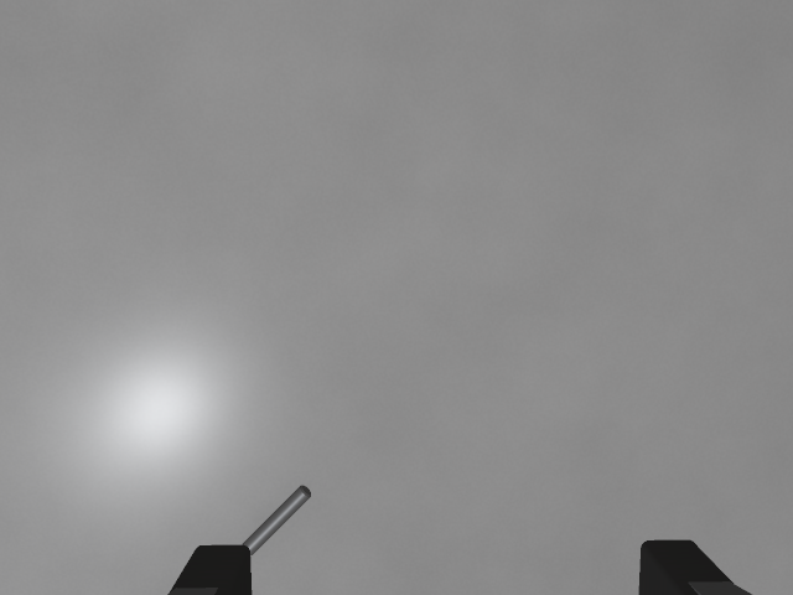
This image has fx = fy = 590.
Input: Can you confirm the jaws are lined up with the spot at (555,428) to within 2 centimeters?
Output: no
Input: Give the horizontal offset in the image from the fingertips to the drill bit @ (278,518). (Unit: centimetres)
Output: 4.0 centimeters to the left
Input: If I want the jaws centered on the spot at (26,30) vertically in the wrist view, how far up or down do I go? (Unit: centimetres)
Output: 11.1 centimeters up
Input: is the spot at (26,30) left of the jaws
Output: yes
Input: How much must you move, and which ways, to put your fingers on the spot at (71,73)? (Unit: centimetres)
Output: 8.8 centimeters to the left, 10.1 centimeters up, 5.0 centimeters forward
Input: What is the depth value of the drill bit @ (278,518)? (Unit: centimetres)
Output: 15.9 centimeters
